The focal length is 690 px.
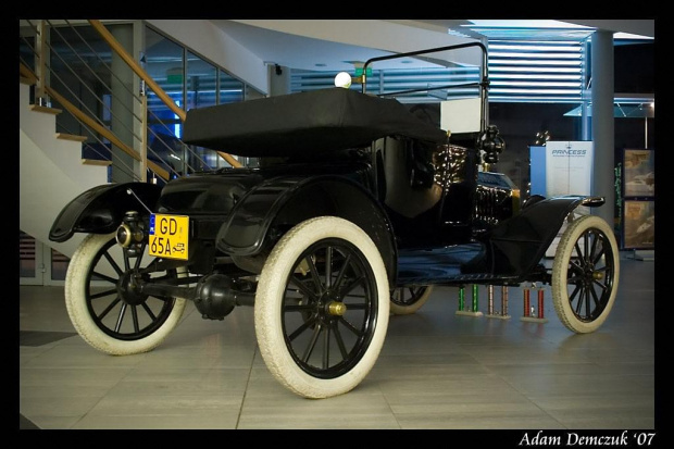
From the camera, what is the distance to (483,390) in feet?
9.43

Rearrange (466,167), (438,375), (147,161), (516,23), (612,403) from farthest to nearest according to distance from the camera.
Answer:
(516,23) > (147,161) > (466,167) > (438,375) > (612,403)

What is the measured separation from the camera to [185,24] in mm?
9352

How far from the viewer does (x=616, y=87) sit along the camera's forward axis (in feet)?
42.6

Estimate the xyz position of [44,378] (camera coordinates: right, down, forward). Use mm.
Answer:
(-1319, 695, 3115)

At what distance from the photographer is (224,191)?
3.18 m

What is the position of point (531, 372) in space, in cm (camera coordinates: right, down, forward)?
(90, 69, 322)

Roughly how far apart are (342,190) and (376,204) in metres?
0.17

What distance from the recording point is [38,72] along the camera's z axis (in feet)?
17.1

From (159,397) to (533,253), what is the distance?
2257 millimetres

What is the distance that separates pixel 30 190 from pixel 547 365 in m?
4.13

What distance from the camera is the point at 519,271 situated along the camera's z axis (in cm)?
397

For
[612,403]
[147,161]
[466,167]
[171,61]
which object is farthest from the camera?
[171,61]

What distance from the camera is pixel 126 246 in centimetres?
325

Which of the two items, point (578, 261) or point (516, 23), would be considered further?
point (516, 23)

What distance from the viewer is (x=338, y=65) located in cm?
1288

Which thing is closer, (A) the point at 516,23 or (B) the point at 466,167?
(B) the point at 466,167

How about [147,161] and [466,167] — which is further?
[147,161]

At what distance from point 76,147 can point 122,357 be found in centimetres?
236

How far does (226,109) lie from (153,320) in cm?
128

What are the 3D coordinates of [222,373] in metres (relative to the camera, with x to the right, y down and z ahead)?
(-0.53, 0.69, 3.20)

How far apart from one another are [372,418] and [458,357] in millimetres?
1202

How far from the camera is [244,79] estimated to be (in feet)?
39.3
